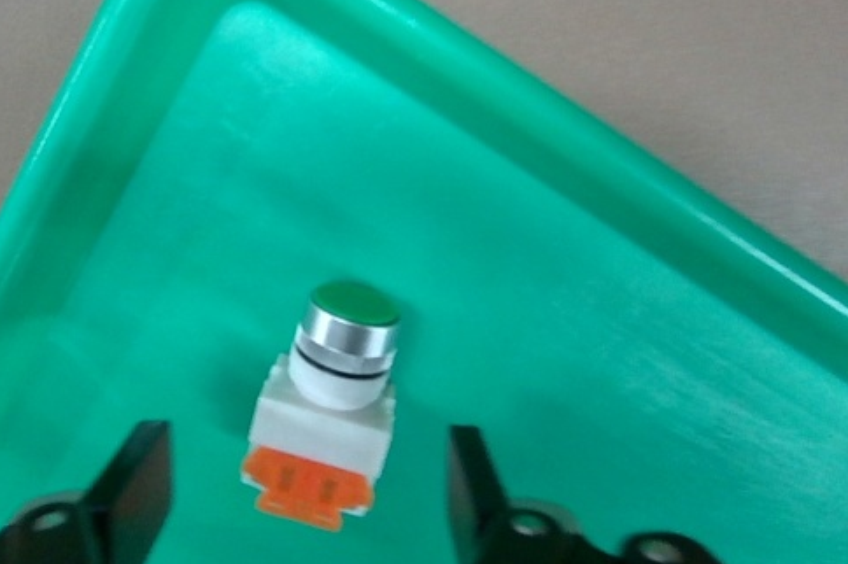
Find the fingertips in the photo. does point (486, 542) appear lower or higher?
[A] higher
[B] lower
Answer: B
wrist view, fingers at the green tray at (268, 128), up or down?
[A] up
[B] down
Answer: A
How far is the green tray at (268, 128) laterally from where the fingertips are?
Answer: 1.3 cm to the left
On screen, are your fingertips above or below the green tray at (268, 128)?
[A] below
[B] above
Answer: A
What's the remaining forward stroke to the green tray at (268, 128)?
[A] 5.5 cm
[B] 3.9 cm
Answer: B
